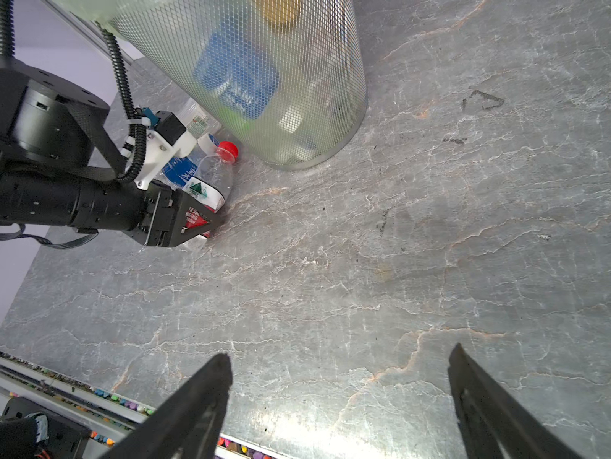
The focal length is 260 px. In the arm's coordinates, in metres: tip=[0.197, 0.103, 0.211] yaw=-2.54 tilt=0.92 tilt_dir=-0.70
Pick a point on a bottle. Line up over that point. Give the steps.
Bottle: pixel (209, 184)
Where the gripper would land: (399, 350)
Error right in the image ~ -0.274 m
Error up in the image ~ 0.225 m
Image right, in the arm's axes = (cos(yaw), sin(yaw)) = (cos(-2.54), sin(-2.54)) = (-0.824, -0.566)
Image up, in the arm's axes = (-sin(yaw), cos(yaw)) = (0.566, -0.824)
Move = error right * image right + error up * image up = -0.274 * (-0.824, -0.566) + 0.225 * (0.566, -0.824) = (0.353, -0.030) m
New position = tip + move = (0.197, 0.103) + (0.353, -0.030) = (0.550, 0.073) m
Length of the move = sqrt(0.353**2 + (-0.030)**2) = 0.354 m
Lined up to begin with (within 0.02 m)? 0.354 >= 0.02, so no
